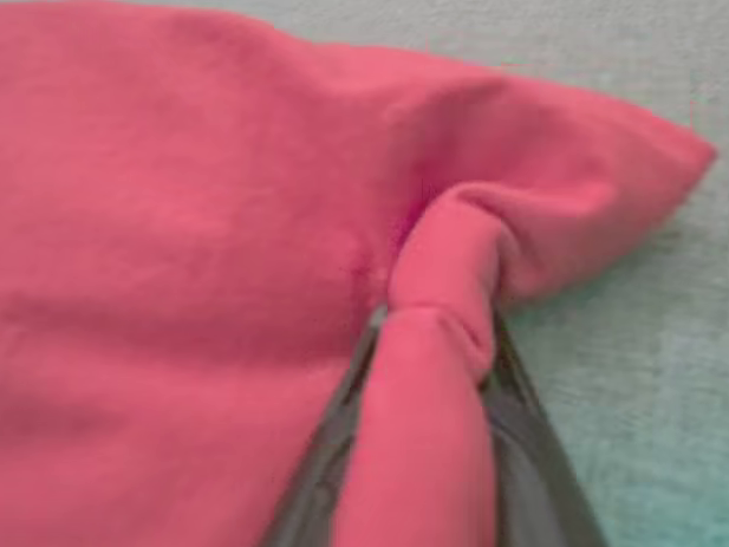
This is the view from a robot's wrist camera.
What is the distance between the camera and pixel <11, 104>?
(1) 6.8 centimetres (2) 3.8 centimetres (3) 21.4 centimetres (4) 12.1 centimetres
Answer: 4
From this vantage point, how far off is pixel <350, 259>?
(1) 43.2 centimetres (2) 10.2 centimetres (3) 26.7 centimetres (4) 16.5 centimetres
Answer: 2
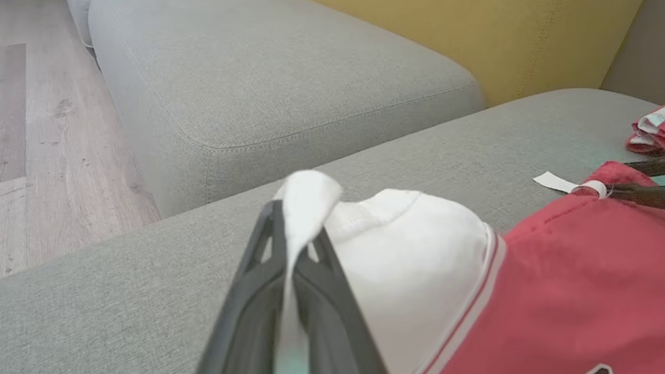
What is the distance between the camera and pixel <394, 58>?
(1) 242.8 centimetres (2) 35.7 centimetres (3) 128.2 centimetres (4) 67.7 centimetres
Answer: 4
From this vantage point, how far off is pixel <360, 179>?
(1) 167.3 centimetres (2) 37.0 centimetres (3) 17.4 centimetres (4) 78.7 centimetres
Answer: 2
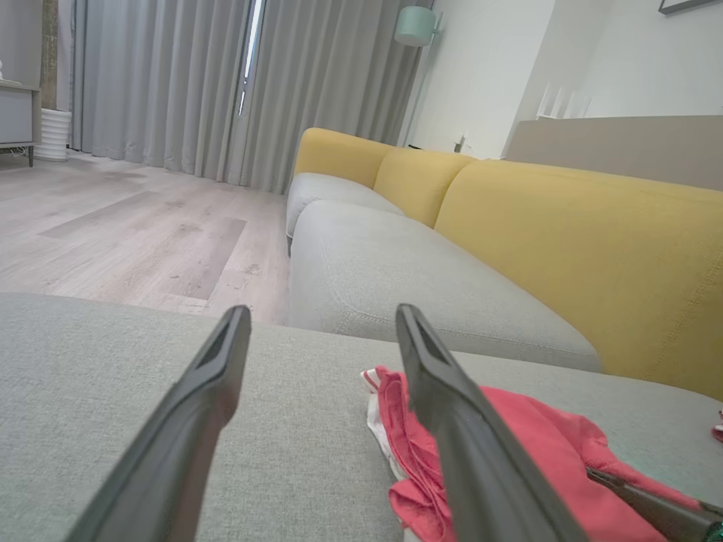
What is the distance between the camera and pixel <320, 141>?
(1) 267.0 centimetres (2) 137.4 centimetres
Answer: 1
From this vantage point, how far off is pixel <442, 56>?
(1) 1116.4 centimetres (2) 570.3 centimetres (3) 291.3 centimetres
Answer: 3
